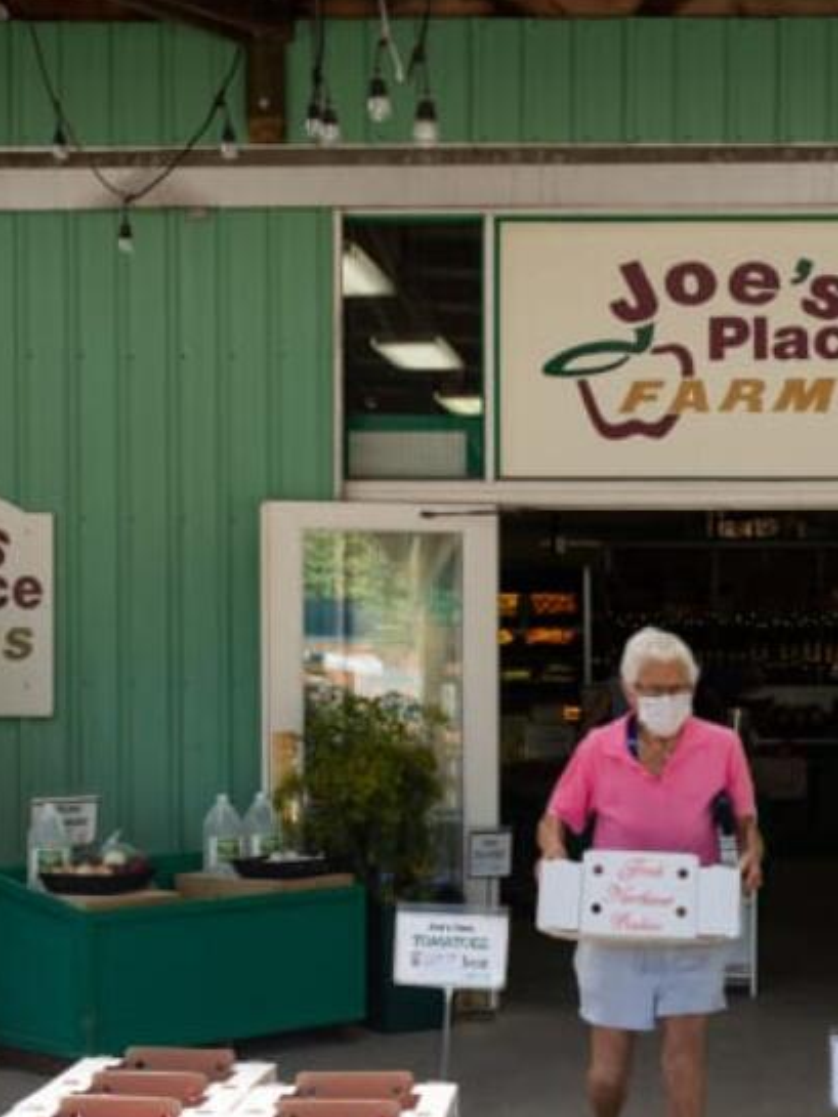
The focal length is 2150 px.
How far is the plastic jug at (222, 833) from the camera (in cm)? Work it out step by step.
Edges: (225, 792), (223, 874)
Physical size ≈ 34.7 cm
Size in the image = √((225 - 223)² + (874 - 792)²) = 82 px
Distance from the camera = focal length · physical size / size in the image = 2150 · 34.7 / 82 = 909.8 cm
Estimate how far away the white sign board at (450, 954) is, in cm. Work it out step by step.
Edges: (392, 949), (509, 949)
Physical size ≈ 32.6 cm
Size in the image = 509 - 392 = 117 px
Distance from the camera = focal length · physical size / size in the image = 2150 · 32.6 / 117 = 599.1 cm
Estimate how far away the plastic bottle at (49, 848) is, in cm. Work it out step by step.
Edges: (42, 798), (39, 887)
Physical size ≈ 36.6 cm
Size in the image = √((42 - 39)² + (887 - 798)²) = 89 px
Distance from the camera = focal length · physical size / size in the image = 2150 · 36.6 / 89 = 884.2 cm
